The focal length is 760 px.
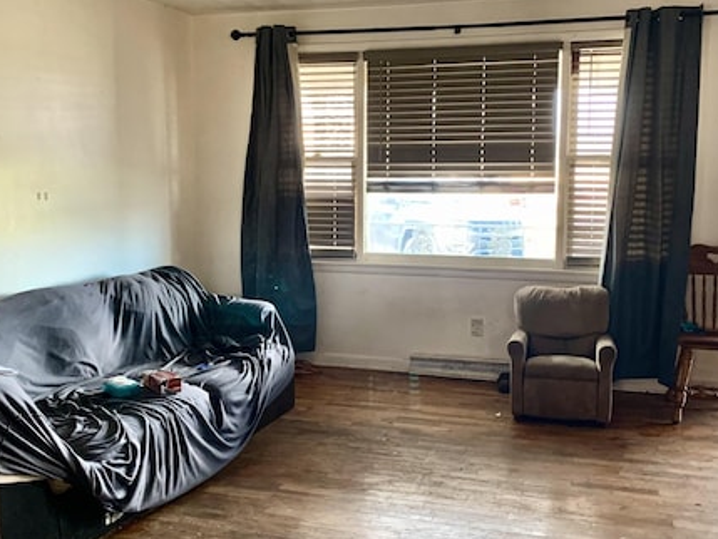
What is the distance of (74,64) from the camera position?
13.4 feet

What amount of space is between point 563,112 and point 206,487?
3.06 meters

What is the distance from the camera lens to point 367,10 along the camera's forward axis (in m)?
4.97

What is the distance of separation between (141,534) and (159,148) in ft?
9.15

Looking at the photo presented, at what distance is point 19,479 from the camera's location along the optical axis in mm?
2441

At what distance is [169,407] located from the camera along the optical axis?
125 inches

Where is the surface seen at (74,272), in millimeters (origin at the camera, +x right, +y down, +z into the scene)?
(-1554, 14, 4153)

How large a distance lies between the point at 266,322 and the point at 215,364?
503 millimetres

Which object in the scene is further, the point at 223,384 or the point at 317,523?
the point at 223,384

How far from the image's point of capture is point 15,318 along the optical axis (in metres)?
3.34

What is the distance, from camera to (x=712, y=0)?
4.39 m

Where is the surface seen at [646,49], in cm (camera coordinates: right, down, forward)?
(166, -127, 440)

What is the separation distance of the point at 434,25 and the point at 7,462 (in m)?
3.63

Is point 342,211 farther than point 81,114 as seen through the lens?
Yes

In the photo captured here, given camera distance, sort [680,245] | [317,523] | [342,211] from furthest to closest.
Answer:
[342,211]
[680,245]
[317,523]

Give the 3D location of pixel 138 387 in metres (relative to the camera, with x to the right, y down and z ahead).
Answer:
(-0.99, 0.53, 3.40)

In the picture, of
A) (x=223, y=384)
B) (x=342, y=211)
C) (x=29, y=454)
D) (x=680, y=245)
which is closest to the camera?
(x=29, y=454)

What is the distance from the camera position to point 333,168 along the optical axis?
5186 millimetres

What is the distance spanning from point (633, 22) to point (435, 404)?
8.20ft

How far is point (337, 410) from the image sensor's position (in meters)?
4.37

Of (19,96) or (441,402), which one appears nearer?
(19,96)

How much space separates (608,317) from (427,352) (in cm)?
124

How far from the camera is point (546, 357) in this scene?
167 inches
